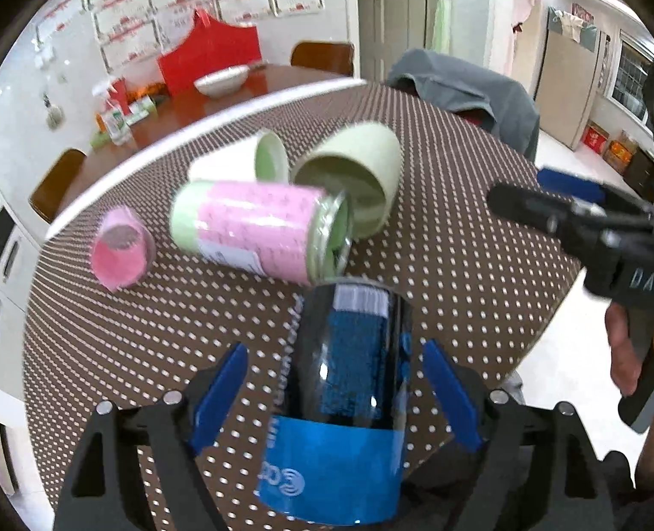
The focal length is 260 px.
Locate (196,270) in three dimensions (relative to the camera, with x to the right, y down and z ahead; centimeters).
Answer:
(-11.9, 0.4, 21.9)

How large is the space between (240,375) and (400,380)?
6.9 centimetres

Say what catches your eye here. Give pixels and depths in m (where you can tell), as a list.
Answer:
- blue cup (345, 373): 0.097 m
- large green cup (353, 176)
- pink-labelled jar (255, 227): 0.159 m
- white cup (242, 159): 0.207 m
- small pink cup (120, 249): 0.219 m

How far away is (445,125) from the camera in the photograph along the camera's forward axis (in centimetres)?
36.0

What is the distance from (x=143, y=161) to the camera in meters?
0.39

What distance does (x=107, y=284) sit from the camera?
188 mm

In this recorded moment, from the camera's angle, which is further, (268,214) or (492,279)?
(492,279)

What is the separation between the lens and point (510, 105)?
0.44 m

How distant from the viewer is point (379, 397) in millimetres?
93

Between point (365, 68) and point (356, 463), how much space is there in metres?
2.74

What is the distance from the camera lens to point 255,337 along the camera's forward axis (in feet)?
0.59

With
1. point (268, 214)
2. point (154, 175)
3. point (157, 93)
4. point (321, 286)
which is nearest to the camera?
point (321, 286)

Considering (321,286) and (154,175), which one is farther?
(154,175)

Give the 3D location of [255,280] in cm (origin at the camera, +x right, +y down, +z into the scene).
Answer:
(-5.8, 1.2, 20.9)

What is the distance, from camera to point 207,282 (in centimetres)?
21.0

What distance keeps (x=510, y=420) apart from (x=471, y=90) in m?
0.77

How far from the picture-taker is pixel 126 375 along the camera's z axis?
159mm

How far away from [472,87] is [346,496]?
81.8cm
